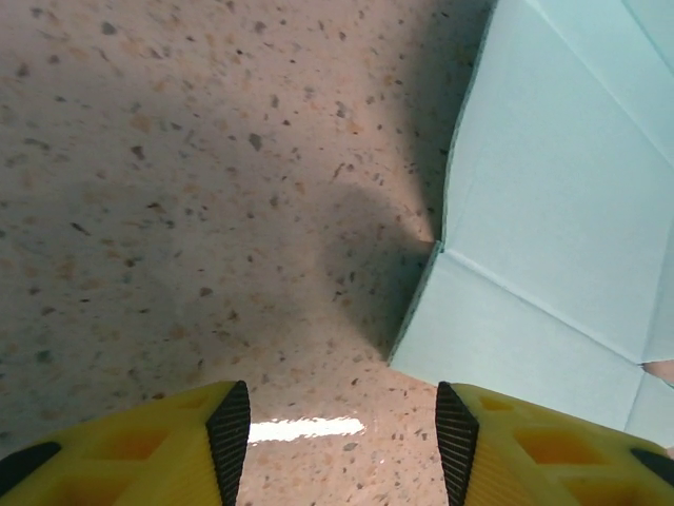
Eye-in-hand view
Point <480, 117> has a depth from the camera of 14.2 cm.
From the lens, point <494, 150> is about 14.6 cm away.
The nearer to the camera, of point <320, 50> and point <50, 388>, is point <50, 388>.
